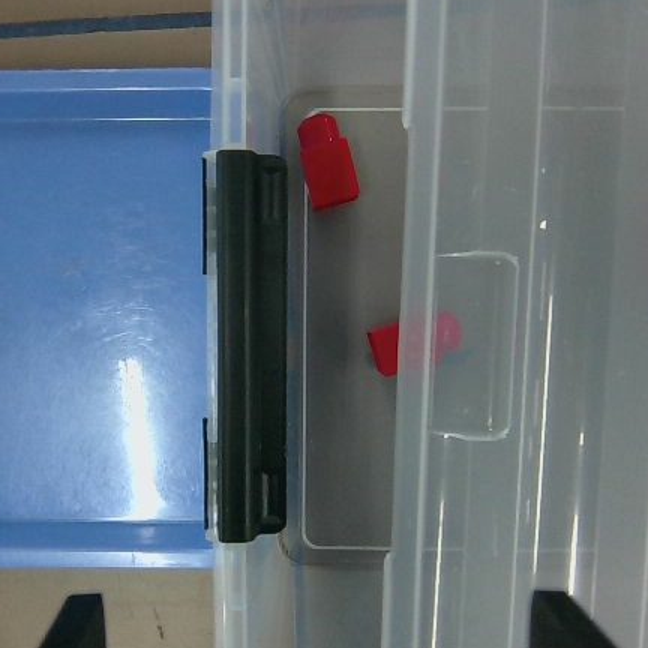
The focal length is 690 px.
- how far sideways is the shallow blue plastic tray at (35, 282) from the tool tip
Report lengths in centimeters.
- 17.6 centimeters to the left, more or less.
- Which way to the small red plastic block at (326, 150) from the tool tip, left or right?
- The answer is right.
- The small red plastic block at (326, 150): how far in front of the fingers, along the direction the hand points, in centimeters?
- 29.3 centimeters in the pointing direction.
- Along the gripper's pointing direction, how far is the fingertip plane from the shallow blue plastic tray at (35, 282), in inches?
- Approx. 13.2 inches.
